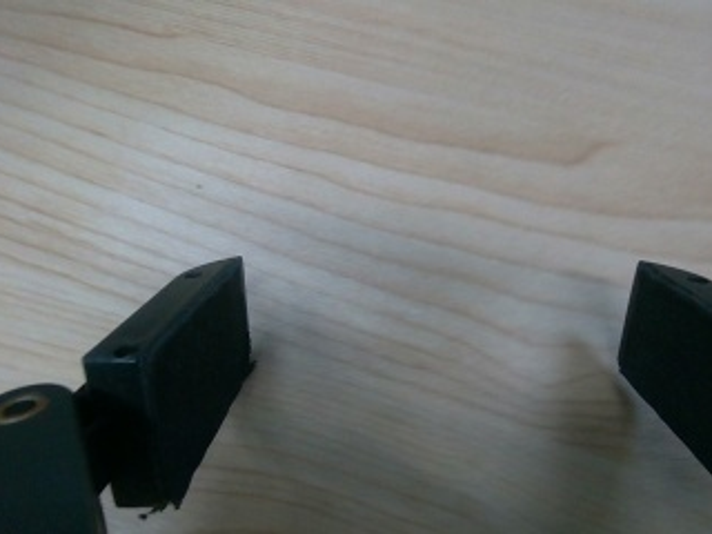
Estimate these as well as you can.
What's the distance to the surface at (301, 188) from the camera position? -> around 12.5 centimetres
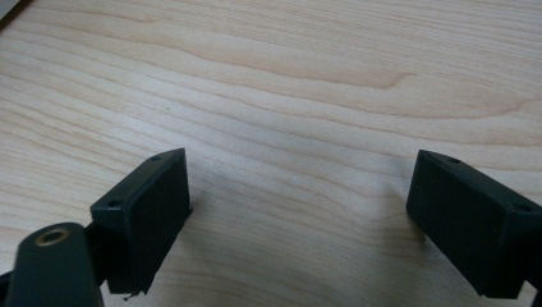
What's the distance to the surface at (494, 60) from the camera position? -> around 13.3 centimetres
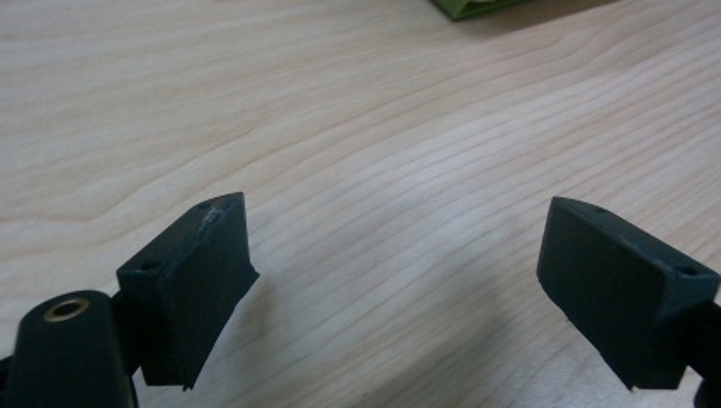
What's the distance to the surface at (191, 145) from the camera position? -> around 13.5 centimetres
